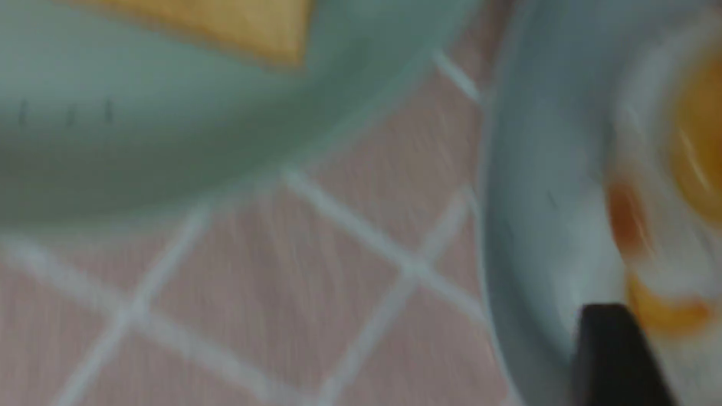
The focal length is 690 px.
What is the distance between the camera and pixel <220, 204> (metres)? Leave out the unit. 0.152
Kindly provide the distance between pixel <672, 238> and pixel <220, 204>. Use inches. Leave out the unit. 4.6
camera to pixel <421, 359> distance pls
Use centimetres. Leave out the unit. 17.6
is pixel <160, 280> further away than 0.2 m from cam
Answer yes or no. No
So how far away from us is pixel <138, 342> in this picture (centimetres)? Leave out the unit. 15.3
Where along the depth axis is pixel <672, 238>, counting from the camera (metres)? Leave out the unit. 0.180
